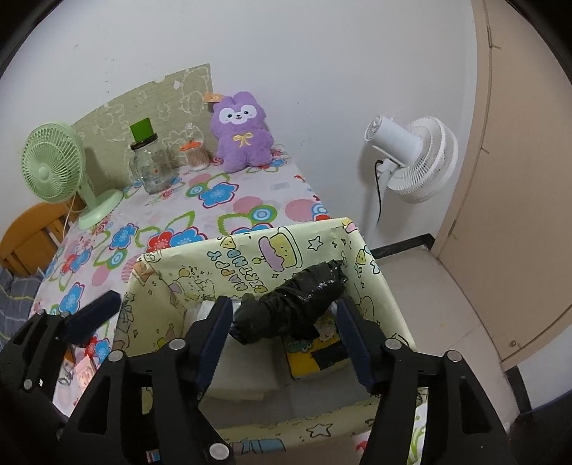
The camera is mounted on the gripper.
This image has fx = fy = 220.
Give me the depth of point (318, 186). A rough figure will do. 76 centimetres
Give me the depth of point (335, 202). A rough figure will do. 83 centimetres
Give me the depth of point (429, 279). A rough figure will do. 106 centimetres
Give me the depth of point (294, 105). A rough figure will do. 55 centimetres
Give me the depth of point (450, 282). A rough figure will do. 101 centimetres
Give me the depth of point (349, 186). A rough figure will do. 79 centimetres
